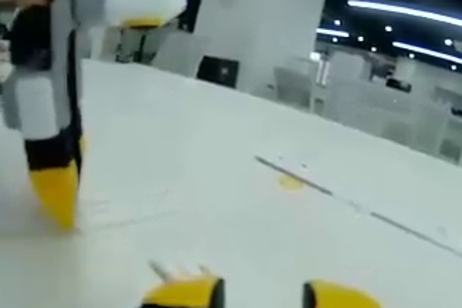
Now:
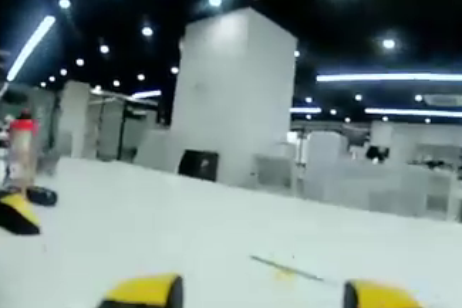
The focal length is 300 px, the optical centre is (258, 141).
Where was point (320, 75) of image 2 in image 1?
[352, 0]
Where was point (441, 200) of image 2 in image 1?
[455, 147]
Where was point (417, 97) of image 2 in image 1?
[447, 41]
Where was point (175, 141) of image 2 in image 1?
[196, 46]
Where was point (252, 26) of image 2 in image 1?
out of view
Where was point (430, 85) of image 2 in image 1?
[461, 32]
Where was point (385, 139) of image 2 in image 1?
[409, 76]
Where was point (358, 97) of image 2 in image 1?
[388, 28]
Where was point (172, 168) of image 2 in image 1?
[191, 72]
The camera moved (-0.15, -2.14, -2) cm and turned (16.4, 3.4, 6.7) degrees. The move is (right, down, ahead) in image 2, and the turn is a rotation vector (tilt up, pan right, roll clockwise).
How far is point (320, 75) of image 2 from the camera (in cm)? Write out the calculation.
Same point in image 1: (352, 0)
Lens distortion: too large to triangulate
Estimated depth ~ 527.1 cm
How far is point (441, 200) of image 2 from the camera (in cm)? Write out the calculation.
Same point in image 1: (455, 147)
Lens distortion: too large to triangulate
Estimated depth ~ 170.0 cm
